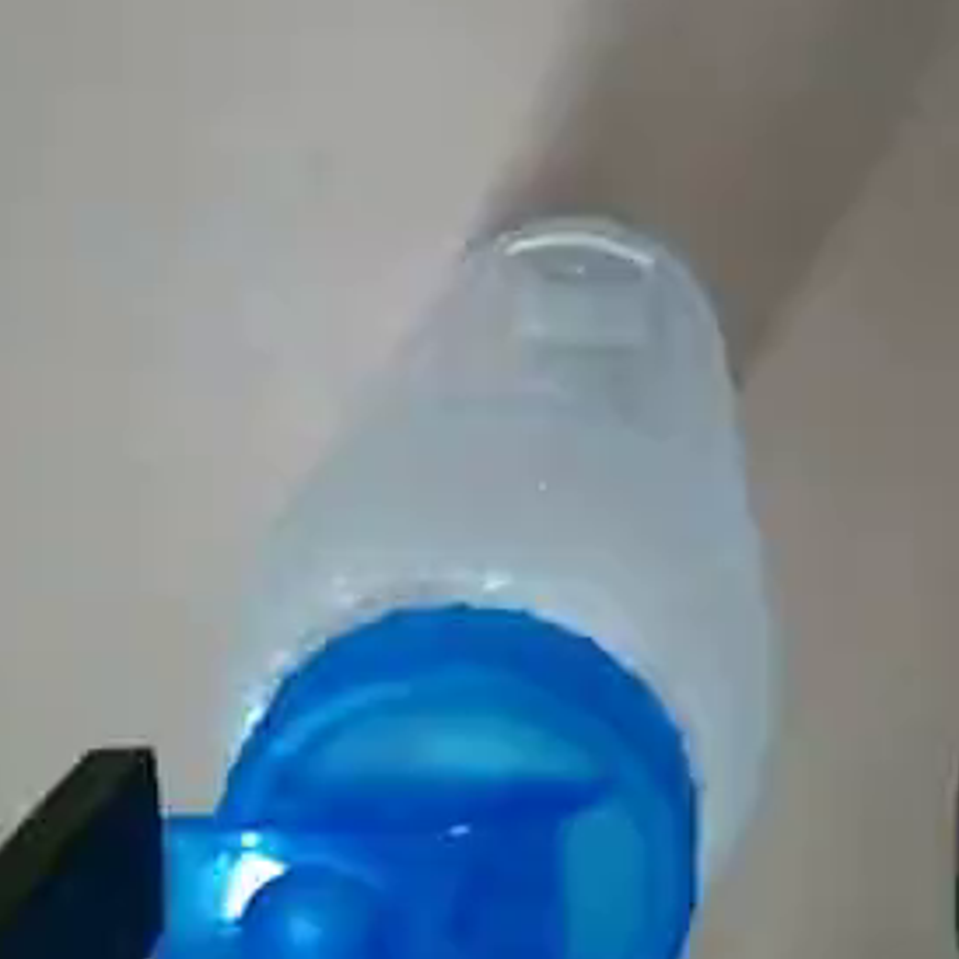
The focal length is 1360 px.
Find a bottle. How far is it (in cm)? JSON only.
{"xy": [488, 789], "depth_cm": 16.4}
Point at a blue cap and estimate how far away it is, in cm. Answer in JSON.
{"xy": [442, 866], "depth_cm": 16.2}
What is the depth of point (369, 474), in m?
0.225
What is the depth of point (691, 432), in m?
0.266
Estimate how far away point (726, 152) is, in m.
0.388
